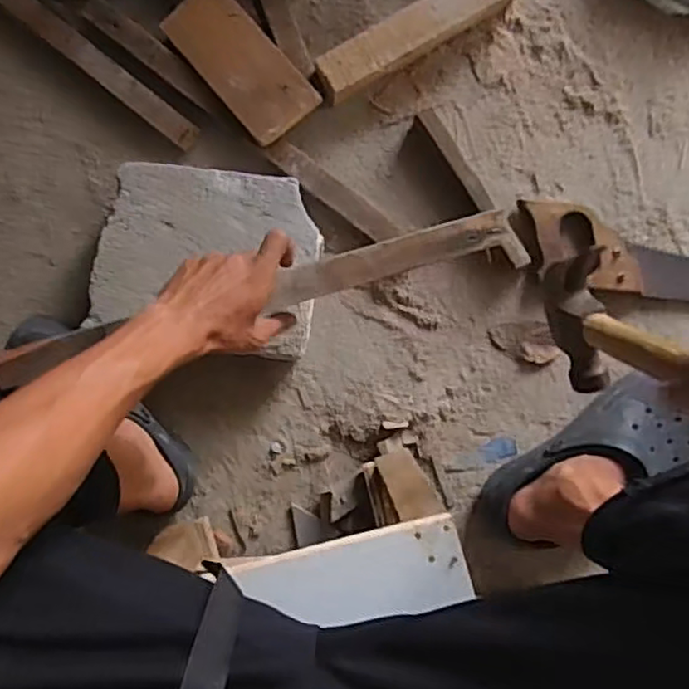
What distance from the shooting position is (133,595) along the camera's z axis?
1.388 feet

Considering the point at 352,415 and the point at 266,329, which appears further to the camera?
the point at 352,415

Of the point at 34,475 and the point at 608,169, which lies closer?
the point at 34,475

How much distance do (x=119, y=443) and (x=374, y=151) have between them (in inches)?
17.66

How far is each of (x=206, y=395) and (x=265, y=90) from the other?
0.359 metres

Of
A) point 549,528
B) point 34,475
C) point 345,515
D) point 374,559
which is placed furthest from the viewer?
point 345,515

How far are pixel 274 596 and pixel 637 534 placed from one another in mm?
290

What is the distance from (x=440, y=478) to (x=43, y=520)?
503mm

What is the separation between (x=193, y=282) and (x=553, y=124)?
501 mm

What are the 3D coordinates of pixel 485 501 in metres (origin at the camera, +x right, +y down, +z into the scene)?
(0.153, 0.178, 0.756)

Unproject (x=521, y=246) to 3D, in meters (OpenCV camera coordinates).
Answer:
(0.192, -0.109, 0.753)

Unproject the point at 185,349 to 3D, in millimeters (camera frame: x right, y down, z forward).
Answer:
(-122, 4, 470)

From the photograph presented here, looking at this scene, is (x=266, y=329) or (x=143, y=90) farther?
(x=143, y=90)

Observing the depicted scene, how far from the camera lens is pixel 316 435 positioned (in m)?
0.756

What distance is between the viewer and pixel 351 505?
0.730 m

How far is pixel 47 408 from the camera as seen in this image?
35.2 centimetres

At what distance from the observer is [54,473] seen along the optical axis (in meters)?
0.348

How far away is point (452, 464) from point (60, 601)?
1.599ft

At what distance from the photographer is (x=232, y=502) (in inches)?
29.20

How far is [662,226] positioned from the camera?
0.789 m

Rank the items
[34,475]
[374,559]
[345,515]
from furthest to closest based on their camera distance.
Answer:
[345,515]
[374,559]
[34,475]

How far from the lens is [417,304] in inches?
30.37

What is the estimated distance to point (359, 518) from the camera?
731mm
